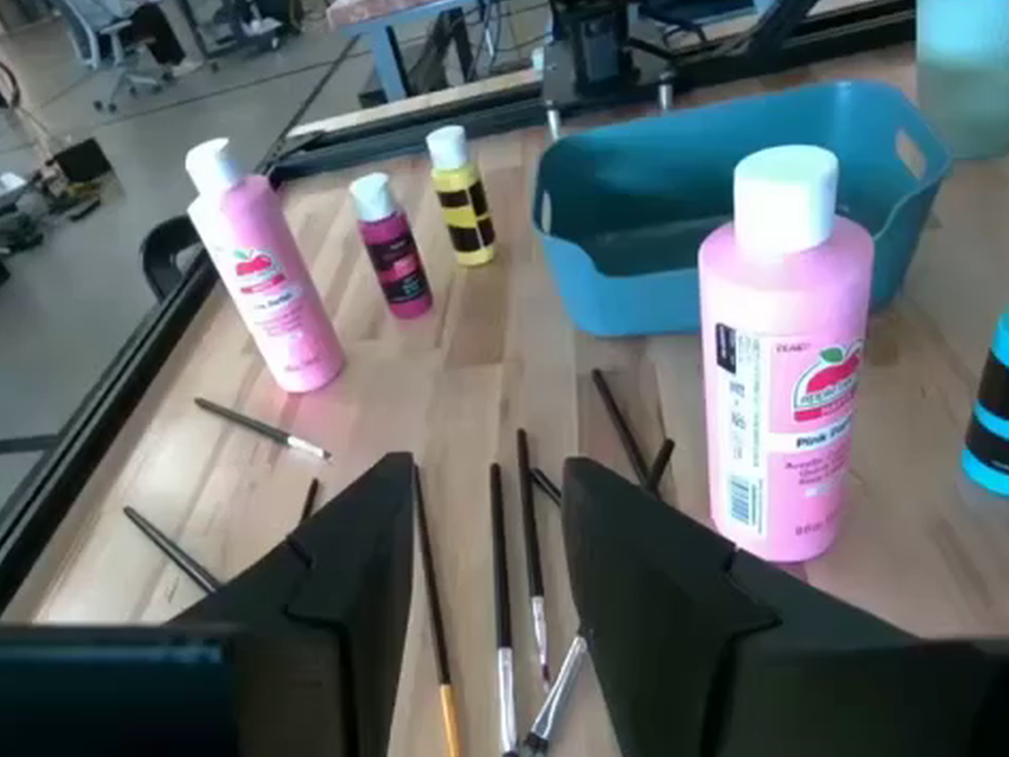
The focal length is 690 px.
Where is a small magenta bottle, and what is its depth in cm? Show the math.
Pixel: (385, 227)
Edges: (364, 178), (417, 315)
Size in pixels = √((417 - 364)² + (315 - 178)²) = 147 px
Real size ≈ 10.1 cm
Depth = focal length · real size / size in pixels = 690 · 10.1 / 147 = 47.4 cm
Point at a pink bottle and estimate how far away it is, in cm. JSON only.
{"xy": [788, 259], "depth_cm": 20.5}
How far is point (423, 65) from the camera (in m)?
1.95
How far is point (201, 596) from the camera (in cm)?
35.1
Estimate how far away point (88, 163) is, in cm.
405.4
